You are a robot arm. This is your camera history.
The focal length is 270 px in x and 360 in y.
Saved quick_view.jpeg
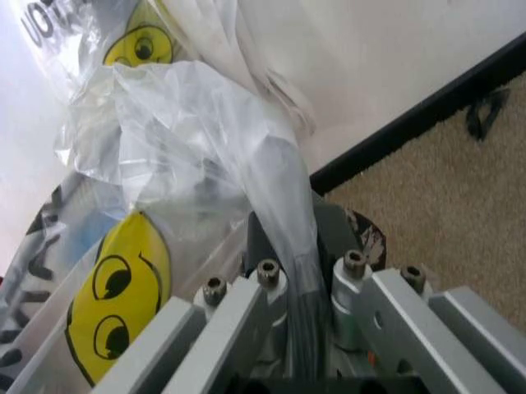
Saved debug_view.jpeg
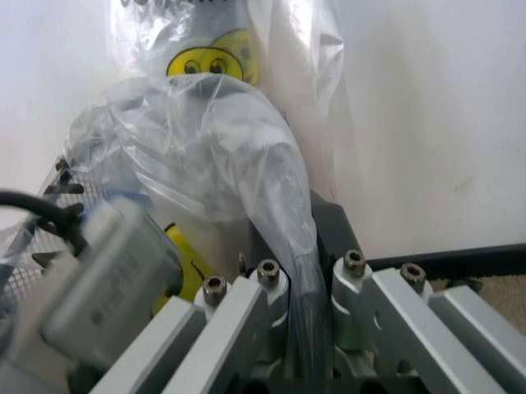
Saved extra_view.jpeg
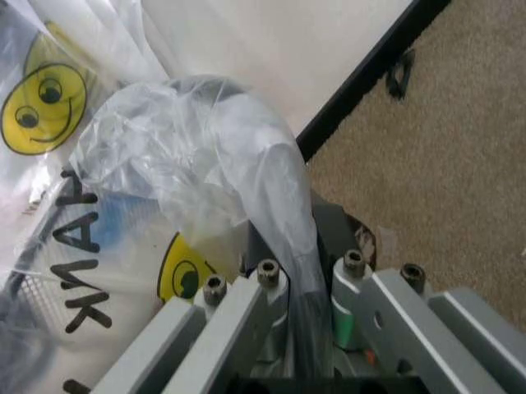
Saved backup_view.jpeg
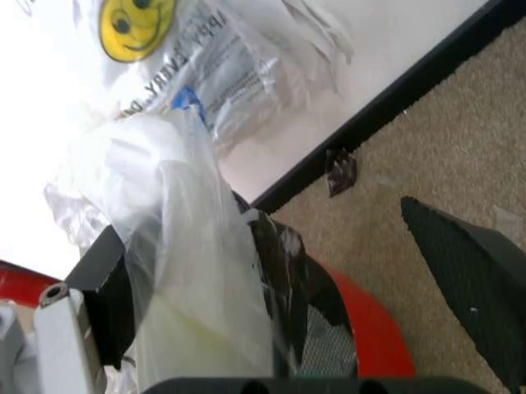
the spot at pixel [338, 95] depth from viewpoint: 42.9 cm.
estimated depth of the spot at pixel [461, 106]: 38.3 cm.
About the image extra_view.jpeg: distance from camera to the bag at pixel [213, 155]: 11.9 cm.
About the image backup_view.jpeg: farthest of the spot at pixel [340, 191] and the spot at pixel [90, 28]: The spot at pixel [340, 191].
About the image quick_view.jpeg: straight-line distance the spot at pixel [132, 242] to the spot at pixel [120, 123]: 4.8 cm.
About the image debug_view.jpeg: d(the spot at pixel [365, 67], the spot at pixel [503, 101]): 20.0 cm.
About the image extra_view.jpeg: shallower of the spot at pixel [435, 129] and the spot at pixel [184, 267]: The spot at pixel [184, 267].
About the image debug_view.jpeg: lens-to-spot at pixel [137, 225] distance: 9.8 cm.
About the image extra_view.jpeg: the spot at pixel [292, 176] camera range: 9.6 cm.
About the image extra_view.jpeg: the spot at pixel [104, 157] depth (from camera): 16.9 cm.
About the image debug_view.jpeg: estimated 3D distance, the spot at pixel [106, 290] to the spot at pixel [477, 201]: 54.5 cm.
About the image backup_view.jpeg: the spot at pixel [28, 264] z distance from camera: 72.7 cm.
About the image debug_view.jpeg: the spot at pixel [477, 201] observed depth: 44.1 cm.
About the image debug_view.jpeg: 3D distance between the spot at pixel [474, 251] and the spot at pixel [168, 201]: 55.6 cm.
